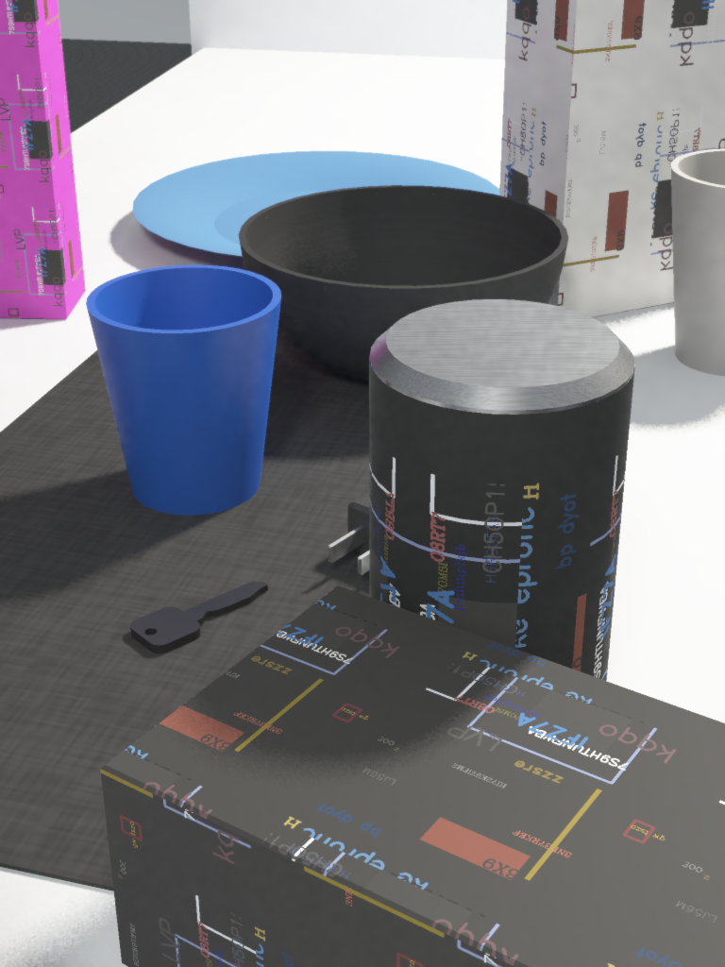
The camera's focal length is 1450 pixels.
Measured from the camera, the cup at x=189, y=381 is 50.2 cm away.
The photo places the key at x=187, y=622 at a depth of 46.6 cm.
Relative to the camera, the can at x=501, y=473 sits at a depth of 34.3 cm.
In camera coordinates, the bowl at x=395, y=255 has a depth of 70.6 cm.
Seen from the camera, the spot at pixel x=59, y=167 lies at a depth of 69.3 cm.
